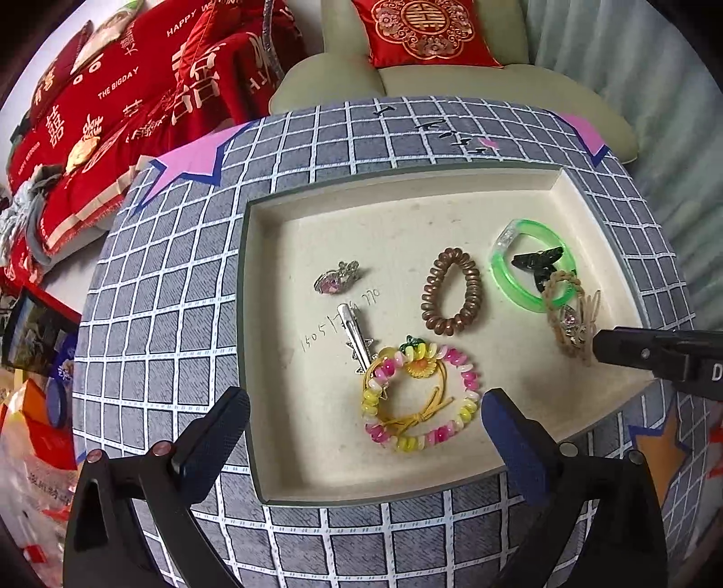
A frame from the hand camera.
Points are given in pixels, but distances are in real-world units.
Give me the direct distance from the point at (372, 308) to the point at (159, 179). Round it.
Around 37 centimetres, point to point.
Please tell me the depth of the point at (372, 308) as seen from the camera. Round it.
19 centimetres or so.
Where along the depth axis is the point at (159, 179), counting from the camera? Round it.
It's 29 centimetres away.
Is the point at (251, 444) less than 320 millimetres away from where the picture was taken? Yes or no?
Yes.
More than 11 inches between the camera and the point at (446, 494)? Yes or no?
No.
